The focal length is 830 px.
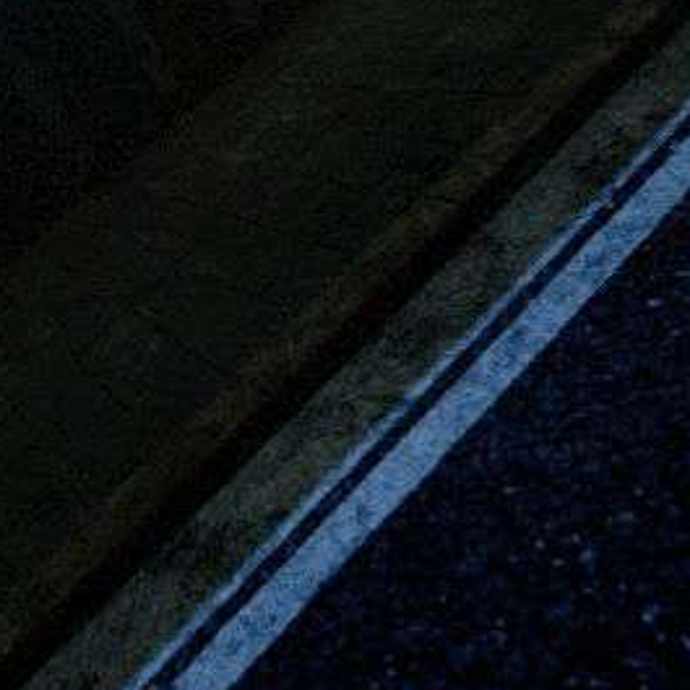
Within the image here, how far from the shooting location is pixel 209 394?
3.76 meters

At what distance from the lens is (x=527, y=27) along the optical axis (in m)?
4.89

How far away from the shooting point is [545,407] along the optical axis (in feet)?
9.76

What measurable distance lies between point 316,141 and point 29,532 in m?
2.80

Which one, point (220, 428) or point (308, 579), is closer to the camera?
point (308, 579)

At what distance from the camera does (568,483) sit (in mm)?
2750

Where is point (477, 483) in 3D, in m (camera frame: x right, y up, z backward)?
(0.38, -0.41, -2.88)

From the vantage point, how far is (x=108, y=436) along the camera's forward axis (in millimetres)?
3866

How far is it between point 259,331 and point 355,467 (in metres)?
1.03

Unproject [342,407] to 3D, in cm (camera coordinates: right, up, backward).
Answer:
(-4, -22, -336)

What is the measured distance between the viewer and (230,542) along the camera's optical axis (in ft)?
10.2

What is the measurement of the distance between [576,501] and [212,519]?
1294 mm

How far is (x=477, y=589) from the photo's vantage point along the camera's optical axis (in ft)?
8.62

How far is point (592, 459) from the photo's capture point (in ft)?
9.10

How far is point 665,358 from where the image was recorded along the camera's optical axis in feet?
9.59

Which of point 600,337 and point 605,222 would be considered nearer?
point 600,337

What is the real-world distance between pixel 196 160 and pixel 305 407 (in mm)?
2834

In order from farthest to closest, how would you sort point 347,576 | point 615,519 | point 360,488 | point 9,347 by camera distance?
point 9,347
point 360,488
point 347,576
point 615,519

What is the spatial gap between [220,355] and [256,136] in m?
2.15

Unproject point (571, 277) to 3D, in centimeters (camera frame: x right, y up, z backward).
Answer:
(79, 28, -334)

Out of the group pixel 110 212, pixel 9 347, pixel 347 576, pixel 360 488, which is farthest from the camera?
pixel 110 212

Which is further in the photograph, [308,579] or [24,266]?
[24,266]

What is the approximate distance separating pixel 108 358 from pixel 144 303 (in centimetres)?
41
